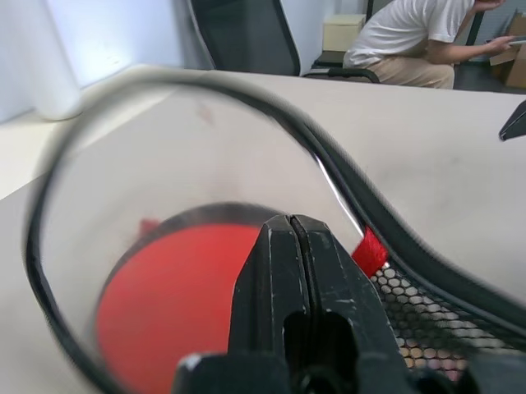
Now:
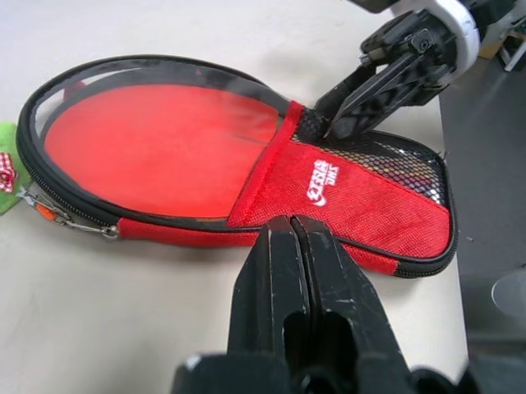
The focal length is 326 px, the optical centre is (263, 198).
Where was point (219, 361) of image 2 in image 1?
on the gripper
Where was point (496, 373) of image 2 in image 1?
on the gripper
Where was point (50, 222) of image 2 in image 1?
out of view
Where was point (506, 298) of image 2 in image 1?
out of view
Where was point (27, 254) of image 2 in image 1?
out of view
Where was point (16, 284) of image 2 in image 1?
out of view
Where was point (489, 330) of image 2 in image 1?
out of view
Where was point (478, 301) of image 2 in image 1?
out of view
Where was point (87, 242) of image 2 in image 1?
out of view
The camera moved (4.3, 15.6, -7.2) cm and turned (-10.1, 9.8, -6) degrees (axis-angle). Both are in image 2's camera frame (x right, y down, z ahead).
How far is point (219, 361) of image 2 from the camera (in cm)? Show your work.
Same point in image 1: it moves with the camera, so can't triangulate
Depth by eye ≈ 4.9 cm
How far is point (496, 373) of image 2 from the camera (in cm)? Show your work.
Same point in image 1: it moves with the camera, so can't triangulate
Depth by eye ≈ 4.9 cm
